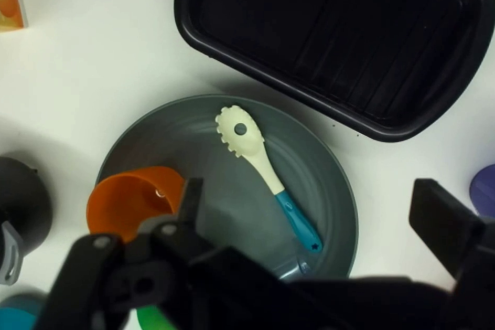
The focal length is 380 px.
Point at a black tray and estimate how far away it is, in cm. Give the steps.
Pixel: (335, 31)
Edges: (192, 47), (487, 47)
Span in the image = 487 - 192 = 295 px
Real span ≈ 23.9 cm
Distance = focal length * real span / span in the image = 380 * 23.9 / 295 = 30.8 cm
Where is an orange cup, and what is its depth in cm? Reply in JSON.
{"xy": [125, 203], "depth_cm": 36.2}
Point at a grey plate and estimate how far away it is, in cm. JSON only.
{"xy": [214, 138], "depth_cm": 37.2}
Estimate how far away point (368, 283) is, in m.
0.10
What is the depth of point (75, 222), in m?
0.42
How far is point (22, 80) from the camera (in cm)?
39.5
